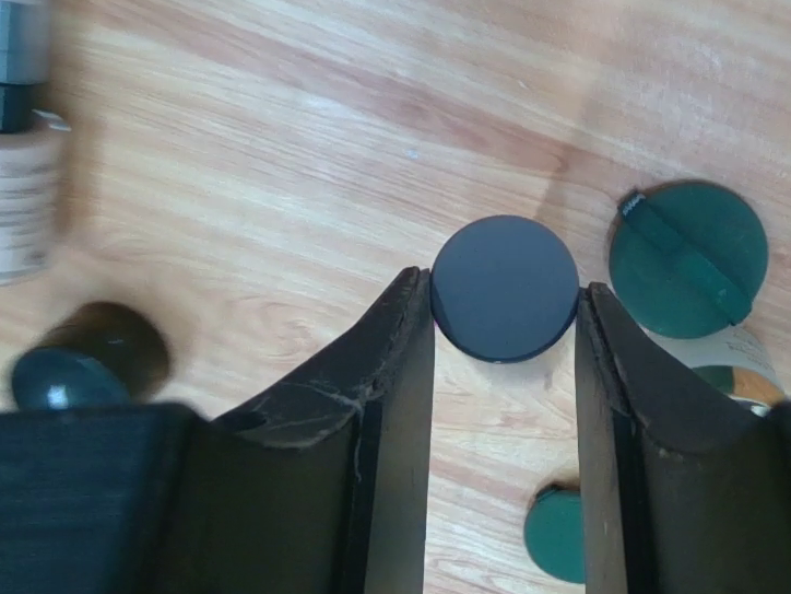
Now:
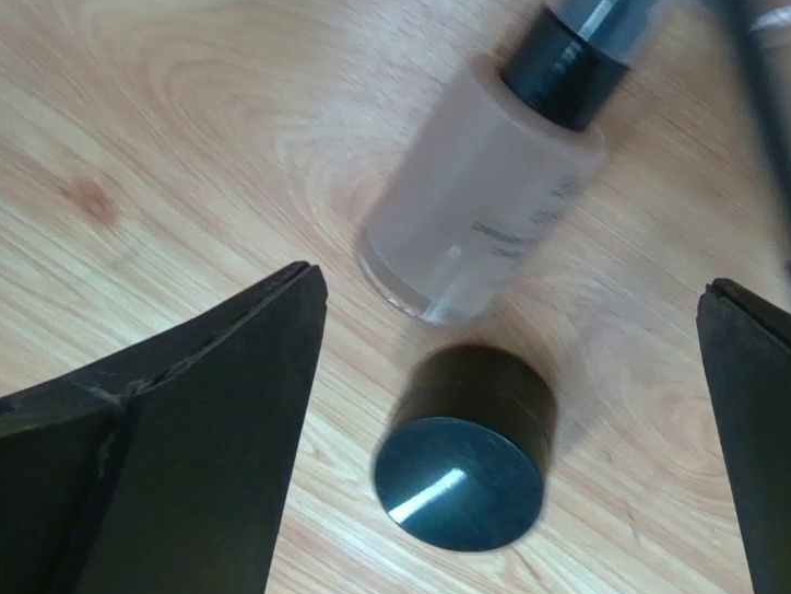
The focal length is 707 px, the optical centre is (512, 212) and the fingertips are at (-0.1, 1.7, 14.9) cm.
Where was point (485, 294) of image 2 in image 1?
[11, 256]
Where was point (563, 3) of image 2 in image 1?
out of view
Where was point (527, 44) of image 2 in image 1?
out of view
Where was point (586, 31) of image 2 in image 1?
out of view
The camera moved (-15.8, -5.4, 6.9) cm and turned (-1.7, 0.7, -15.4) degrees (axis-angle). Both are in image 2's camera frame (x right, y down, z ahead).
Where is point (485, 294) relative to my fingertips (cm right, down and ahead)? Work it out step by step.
Match in image 1: (11, 256)
Lens distortion: small
Without the rotation = (11, 256) rotated by (1.7, -0.7, 15.4) degrees = (6, 98)
Disparity in x = 6 − 485 = -479 px
Pixels from centre = 6 − 512 = -506 px
Depth = (focal length × move right − pixels from centre × move ahead) / disparity = (707 × (-15.8) − (-506) × 6.9) / (-479) = (-11170.6 − (-3491.4)) / (-479) = -7679.2 / (-479) = 16.0 cm
Right of the camera = (x − centre x) × depth / focal length = (485 − 512) × 16.0 / 707 = -0.6 cm
Down from the camera = (y − centre y) × depth / focal length = (294 − 212) × 16.0 / 707 = 1.9 cm
Offset = (right, down, depth) − fingertips = (-0.6, 1.9, 16.0) − (-0.1, 1.7, 14.9) = (-0.5, 0.2, 1.1) cm
If I closed now, would that point be between the fingertips? maybe
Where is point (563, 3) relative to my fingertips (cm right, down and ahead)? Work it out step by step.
Match in image 1: out of view, so can't triangulate
Depth ≈ 13.7 cm
Right of the camera = (x − centre x) × depth / focal length = (563 − 512) × 13.7 / 707 = 1.0 cm
Down from the camera = (y − centre y) × depth / focal length = (3 − 212) × 13.7 / 707 = -4.0 cm
Offset = (right, down, depth) − fingertips = (1.0, -4.0, 13.7) − (-0.1, 1.7, 14.9) = (1.1, -5.7, -1.2) cm
If I closed now, would that point be between the fingertips? no
